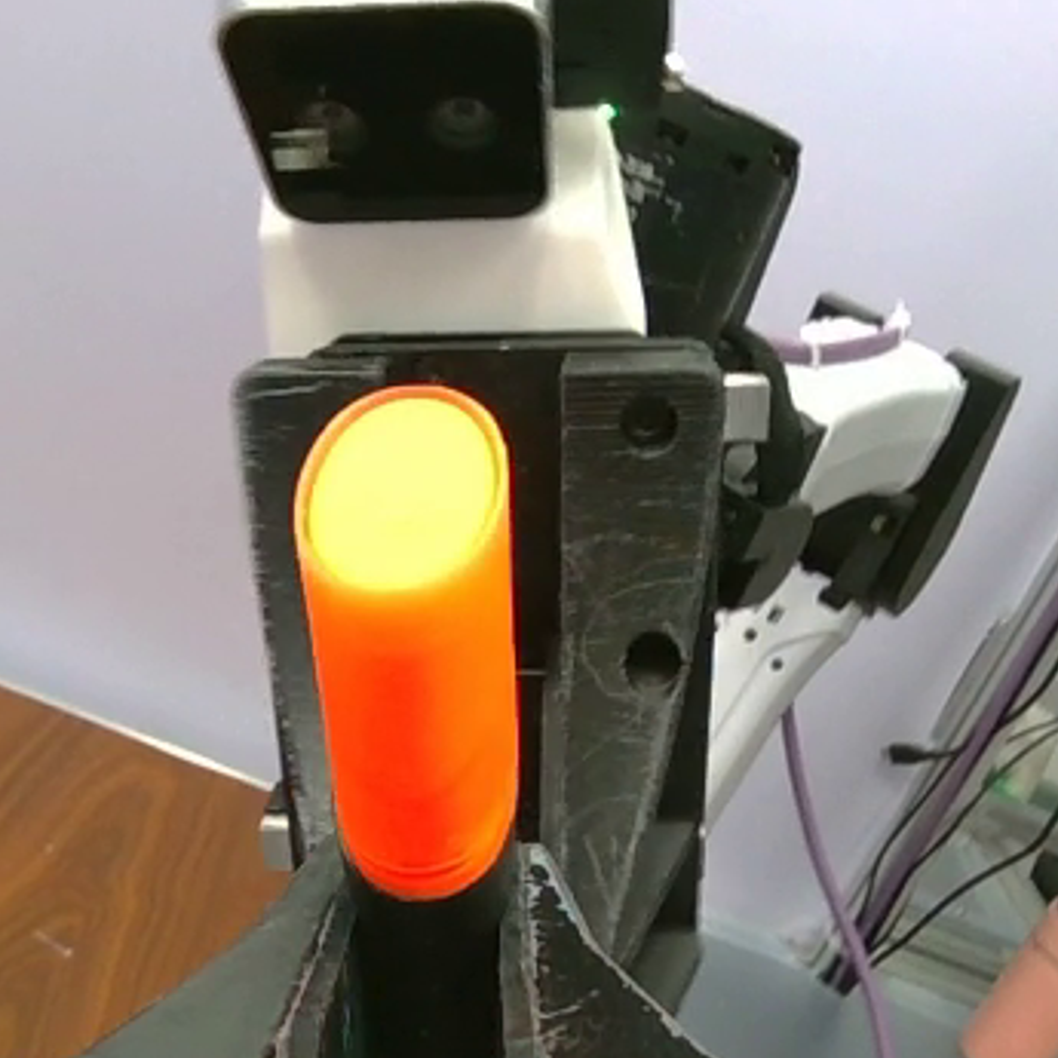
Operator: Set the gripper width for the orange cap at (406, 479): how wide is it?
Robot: 1.5 cm
